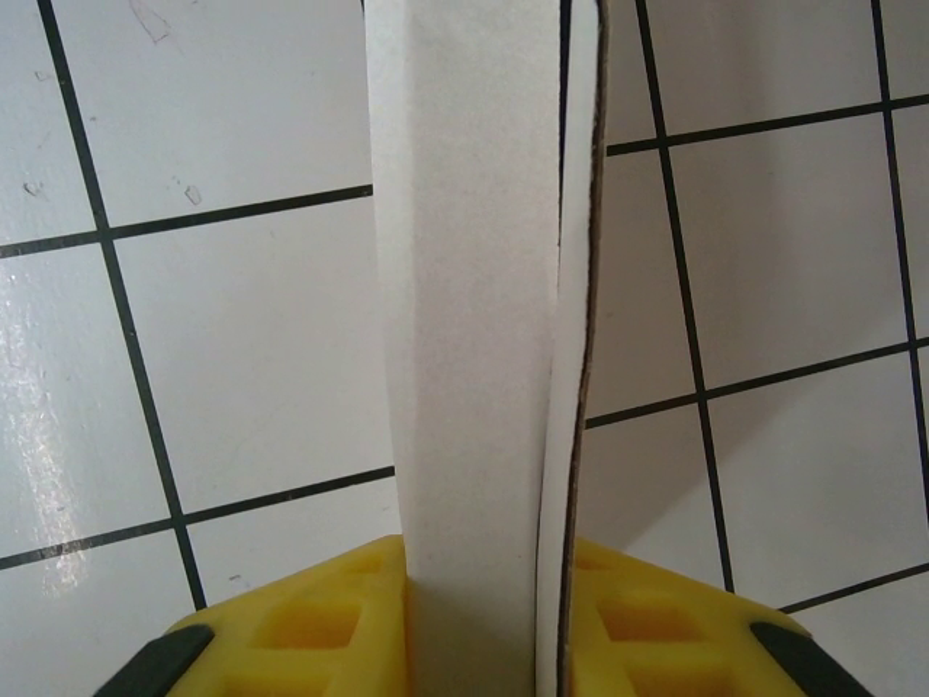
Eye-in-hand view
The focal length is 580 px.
| fingers closest to the cardboard near (488, 312) or the glossy tile near (79, 472) | the cardboard |
